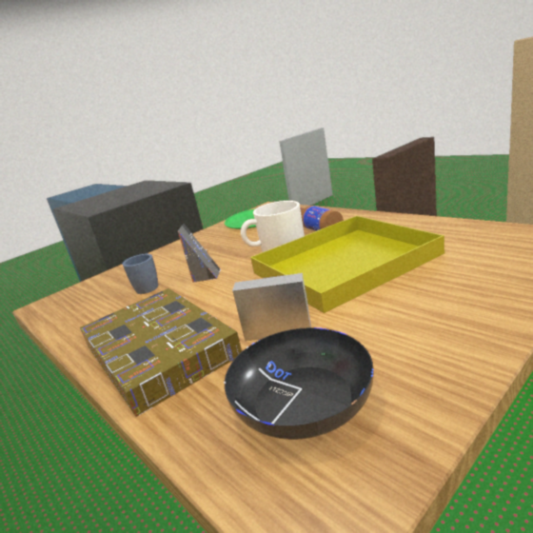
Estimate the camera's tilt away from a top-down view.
67°.
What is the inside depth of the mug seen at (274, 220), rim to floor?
3 in.
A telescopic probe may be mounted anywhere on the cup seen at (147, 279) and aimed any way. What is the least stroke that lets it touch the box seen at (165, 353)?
3 in.
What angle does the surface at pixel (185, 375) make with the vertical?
0°.
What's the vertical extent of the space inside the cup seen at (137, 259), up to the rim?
2 in.
